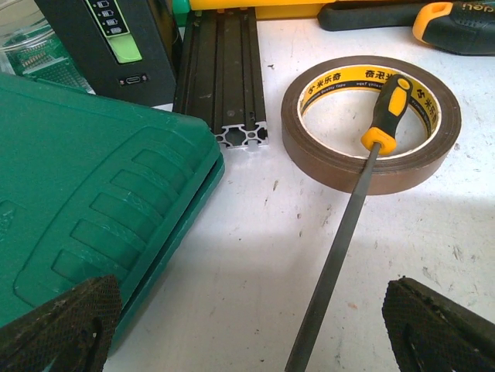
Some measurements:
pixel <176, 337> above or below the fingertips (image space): Below
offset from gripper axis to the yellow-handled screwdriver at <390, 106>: Right 7 centimetres; up 4 centimetres
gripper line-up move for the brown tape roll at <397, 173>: Right 7 centimetres; up 1 centimetre
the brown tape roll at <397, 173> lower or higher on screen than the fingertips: Higher
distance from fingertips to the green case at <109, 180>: 8 centimetres
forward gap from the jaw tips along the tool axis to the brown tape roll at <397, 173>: 7 centimetres
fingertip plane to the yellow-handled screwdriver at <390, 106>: 10 centimetres
